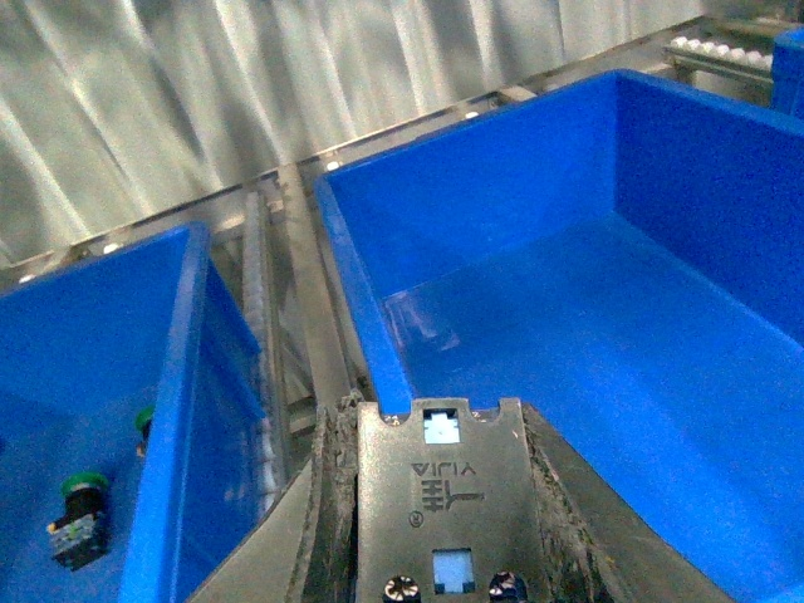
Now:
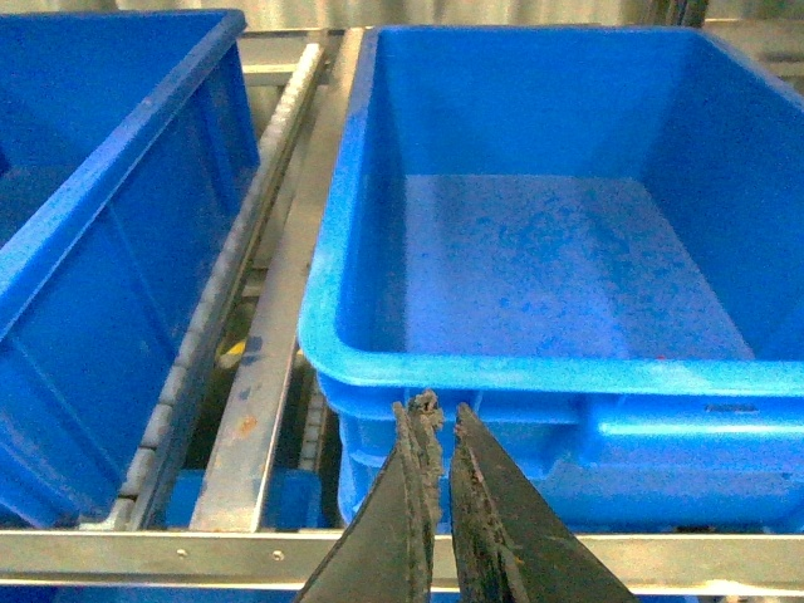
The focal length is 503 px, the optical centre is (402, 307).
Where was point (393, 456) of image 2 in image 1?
on the gripper
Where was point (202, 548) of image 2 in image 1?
out of view
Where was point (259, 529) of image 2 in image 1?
out of view
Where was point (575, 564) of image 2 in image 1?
on the gripper
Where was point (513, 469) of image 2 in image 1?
on the gripper
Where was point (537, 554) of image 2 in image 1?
on the gripper
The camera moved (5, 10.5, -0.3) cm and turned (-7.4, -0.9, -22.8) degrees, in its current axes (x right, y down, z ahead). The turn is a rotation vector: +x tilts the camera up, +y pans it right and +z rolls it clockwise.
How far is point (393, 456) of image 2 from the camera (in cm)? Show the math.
In image 1: it moves with the camera, so can't triangulate
Estimated depth ≈ 8.1 cm
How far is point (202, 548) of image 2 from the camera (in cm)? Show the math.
In image 1: out of view, so can't triangulate
Estimated depth ≈ 30.4 cm
